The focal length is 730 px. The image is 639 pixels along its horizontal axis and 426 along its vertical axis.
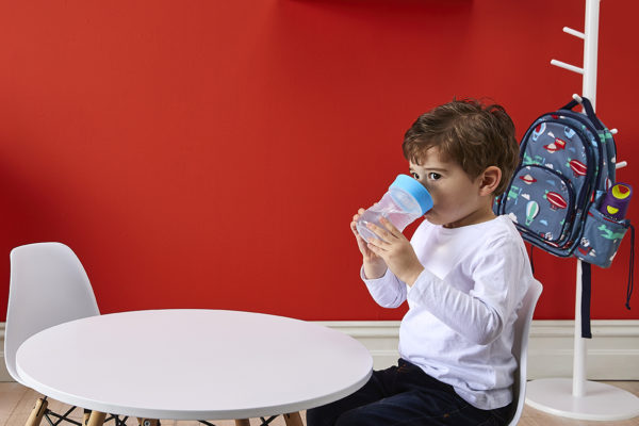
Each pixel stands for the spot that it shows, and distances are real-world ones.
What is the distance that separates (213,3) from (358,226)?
1.46 m

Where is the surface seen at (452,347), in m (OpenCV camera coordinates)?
(0.25, 0.25, 1.35)

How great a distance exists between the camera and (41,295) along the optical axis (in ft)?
5.75

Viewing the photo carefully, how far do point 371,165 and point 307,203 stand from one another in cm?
27

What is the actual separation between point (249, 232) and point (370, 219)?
1.30 meters

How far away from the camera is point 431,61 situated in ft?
8.57

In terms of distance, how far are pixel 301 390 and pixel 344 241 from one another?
1620mm

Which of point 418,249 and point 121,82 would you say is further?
point 121,82

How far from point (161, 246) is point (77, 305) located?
796mm

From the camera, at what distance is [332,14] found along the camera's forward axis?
2566 millimetres

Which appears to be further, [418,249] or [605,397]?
[605,397]

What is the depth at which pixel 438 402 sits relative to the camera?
1.29 meters

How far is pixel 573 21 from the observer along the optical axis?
2.64 meters

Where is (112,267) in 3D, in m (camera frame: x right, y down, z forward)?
(-0.74, 0.20, 2.58)

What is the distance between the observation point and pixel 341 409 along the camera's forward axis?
1.34m

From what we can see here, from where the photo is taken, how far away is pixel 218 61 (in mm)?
2549

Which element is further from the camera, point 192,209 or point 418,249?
point 192,209

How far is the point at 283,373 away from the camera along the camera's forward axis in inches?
43.7

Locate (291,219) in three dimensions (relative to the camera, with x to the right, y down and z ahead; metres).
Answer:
(-0.10, 0.03, 2.63)

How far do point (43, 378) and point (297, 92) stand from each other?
172 centimetres

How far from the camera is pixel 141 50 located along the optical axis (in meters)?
2.53
